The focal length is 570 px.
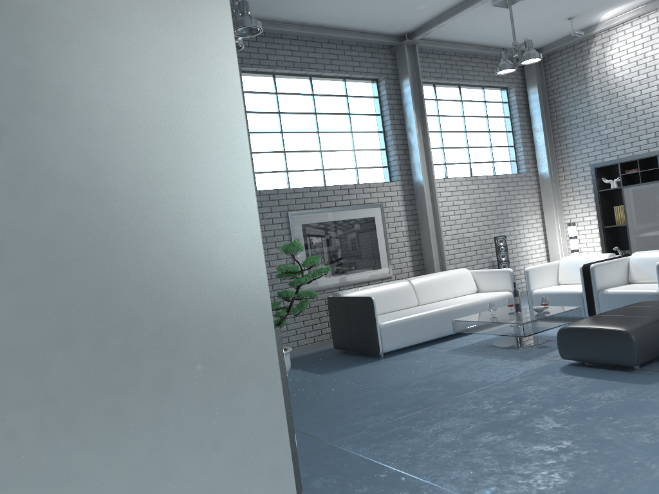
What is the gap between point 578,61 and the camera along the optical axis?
906 centimetres

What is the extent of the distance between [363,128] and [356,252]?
70.5 inches

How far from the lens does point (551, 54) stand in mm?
9446

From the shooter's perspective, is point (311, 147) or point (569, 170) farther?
point (569, 170)

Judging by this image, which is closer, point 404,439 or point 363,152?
point 404,439

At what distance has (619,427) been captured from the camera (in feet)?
10.6

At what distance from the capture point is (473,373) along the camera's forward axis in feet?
15.9

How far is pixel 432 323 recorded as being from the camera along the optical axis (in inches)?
248

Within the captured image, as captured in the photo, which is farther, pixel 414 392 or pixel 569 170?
pixel 569 170

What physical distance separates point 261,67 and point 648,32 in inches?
220

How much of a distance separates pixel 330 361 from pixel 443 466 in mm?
3217

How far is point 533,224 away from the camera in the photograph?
31.3 feet

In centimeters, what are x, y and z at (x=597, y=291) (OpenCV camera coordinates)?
(289, 48, 615)

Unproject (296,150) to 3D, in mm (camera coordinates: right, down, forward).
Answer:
(-427, -1248, 7352)

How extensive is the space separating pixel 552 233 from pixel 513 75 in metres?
2.72

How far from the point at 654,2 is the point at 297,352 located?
6.77m

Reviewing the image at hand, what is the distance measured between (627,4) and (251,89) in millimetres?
5327

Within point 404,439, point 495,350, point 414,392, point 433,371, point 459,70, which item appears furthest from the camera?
point 459,70

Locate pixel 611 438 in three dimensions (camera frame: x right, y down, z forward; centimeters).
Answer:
(152, 103, 308)

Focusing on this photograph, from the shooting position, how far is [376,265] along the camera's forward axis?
7.65 metres

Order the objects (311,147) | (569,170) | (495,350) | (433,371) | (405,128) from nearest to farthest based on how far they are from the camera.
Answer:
(433,371)
(495,350)
(311,147)
(405,128)
(569,170)

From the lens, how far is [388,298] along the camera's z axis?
6.73 meters

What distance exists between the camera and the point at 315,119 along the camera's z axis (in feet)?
24.7
